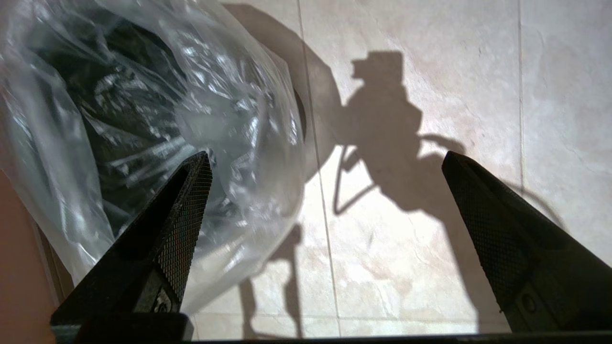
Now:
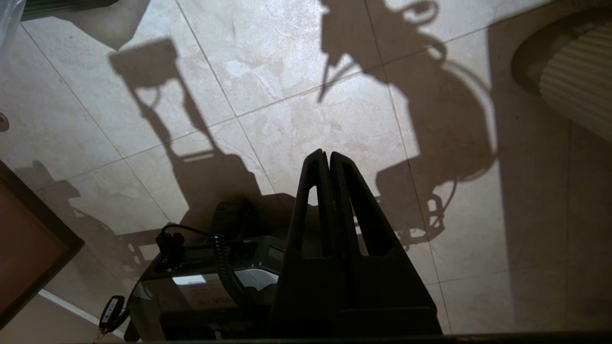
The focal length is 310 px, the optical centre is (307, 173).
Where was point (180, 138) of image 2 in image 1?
[265, 316]
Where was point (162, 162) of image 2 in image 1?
[234, 331]
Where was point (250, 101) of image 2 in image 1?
[360, 307]
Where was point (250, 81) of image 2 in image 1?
[368, 290]
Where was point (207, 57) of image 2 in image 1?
[331, 254]
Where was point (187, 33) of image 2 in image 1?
[320, 227]
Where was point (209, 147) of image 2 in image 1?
[293, 336]
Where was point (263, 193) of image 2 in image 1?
out of view
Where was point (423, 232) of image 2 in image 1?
out of view
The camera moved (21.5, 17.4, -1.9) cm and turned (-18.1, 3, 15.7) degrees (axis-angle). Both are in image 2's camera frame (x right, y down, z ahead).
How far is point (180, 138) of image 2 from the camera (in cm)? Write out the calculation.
Same point in image 1: (265, 316)
Lens distortion: small
With the camera's turn undone = (265, 316) rotated by (18.1, -3, -15.7) degrees = (277, 218)
Parallax in x = 277 - 180 = 97 px
Pixels from centre = 277 - 307 = -30 px
Depth = (focal length × move right - pixels from centre × move ahead) / parallax = (310 × 21.5 - (-30) × (-1.9)) / 97 = (6665 - 57) / 97 = 6608 / 97 = 68.1 cm
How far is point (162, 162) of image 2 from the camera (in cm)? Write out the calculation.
Same point in image 1: (234, 331)
Lens distortion: small
With the camera's turn undone = (234, 331) rotated by (18.1, -3, -15.7) degrees = (254, 238)
Parallax in x = 254 - 162 = 92 px
Pixels from centre = 254 - 307 = -53 px
Depth = (focal length × move right - pixels from centre × move ahead) / parallax = (310 × 21.5 - (-53) × (-1.9)) / 92 = (6665 - 100.7) / 92 = 6564.3 / 92 = 71.4 cm
